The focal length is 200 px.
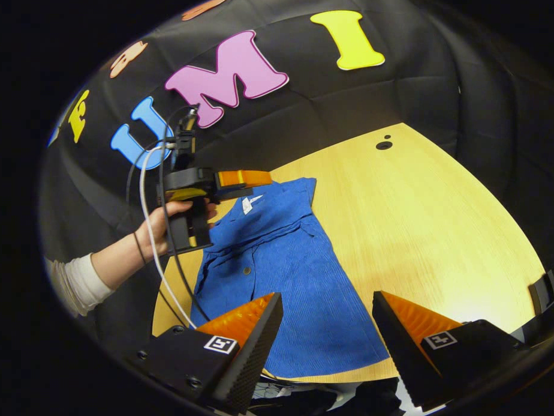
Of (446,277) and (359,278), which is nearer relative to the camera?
(446,277)

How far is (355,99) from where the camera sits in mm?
508

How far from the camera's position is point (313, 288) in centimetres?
30.7

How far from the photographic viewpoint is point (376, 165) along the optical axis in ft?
1.528

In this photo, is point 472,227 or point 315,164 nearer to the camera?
point 472,227

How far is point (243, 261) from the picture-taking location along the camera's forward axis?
459 millimetres

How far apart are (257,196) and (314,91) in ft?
1.466

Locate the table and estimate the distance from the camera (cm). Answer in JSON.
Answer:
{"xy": [431, 222], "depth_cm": 25.9}

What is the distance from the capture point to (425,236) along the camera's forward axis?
0.249 meters

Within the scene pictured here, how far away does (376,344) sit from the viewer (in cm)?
17.6

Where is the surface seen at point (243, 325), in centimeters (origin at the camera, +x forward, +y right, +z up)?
(9.6, -2.5, -7.9)

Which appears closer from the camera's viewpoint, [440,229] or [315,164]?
[440,229]

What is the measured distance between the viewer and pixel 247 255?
1.507ft

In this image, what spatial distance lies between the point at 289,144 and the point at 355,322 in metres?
0.656

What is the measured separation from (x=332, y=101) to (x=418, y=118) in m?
0.352

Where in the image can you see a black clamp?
[541, 292]

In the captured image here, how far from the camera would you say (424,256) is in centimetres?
23.0

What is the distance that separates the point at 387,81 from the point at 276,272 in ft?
2.372

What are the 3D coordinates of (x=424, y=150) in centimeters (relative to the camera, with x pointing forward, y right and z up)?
(39.8, 39.7, 19.1)

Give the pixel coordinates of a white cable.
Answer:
[151,235]

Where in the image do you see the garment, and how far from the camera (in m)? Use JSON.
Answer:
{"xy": [288, 258], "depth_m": 0.390}
